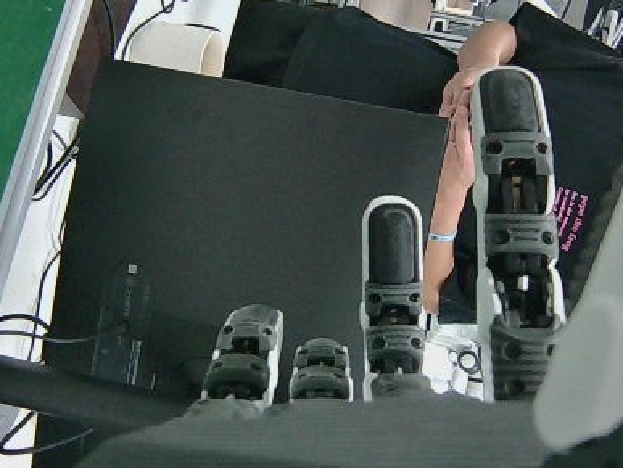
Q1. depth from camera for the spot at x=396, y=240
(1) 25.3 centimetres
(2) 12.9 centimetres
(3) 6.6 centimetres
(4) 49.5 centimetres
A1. (1)

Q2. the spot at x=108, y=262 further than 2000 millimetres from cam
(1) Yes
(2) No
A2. (2)

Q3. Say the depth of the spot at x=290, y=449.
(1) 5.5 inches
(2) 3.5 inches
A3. (2)

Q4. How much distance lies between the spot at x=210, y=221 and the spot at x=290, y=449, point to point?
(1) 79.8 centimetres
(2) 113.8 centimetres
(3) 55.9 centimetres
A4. (3)

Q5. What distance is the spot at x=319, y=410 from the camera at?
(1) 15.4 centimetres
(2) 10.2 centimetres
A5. (2)

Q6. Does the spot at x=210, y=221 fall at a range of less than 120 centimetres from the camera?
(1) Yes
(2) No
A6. (1)

